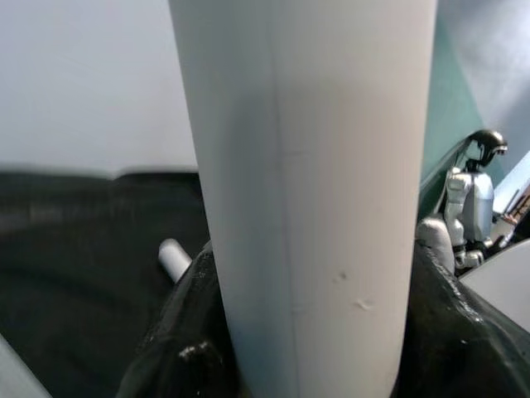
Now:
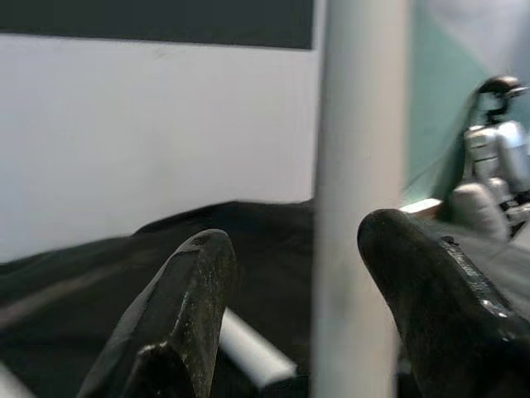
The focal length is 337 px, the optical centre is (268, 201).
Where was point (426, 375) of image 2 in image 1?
on the gripper
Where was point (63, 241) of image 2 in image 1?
[48, 167]
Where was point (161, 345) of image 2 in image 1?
on the gripper
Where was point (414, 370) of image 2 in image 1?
on the gripper
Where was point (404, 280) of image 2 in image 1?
on the gripper
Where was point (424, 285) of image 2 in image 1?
on the gripper
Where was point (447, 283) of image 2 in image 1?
on the gripper
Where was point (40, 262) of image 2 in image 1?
[17, 181]
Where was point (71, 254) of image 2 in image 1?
[52, 183]
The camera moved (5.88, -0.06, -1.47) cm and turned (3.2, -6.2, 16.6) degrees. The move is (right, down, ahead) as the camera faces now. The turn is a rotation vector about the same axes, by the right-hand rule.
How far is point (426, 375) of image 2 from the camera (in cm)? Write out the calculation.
In image 1: it moves with the camera, so can't triangulate
Depth by eye: about 6.9 cm
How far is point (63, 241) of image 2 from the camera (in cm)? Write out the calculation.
In image 1: (48, 167)
Lens distortion: small
Without the rotation = (48, 167) rotated by (-3.2, 6.2, -16.6) degrees = (98, 242)
Disparity in x = 98 - 63 = 35 px
Pixels from centre = 98 - 268 = -170 px
Depth = (focal length * move right - pixels from centre * move ahead) / disparity = (337 * 5.88 - (-170) * (-1.47)) / 35 = (1981.56 - 249.9) / 35 = 1731.66 / 35 = 49.5 cm
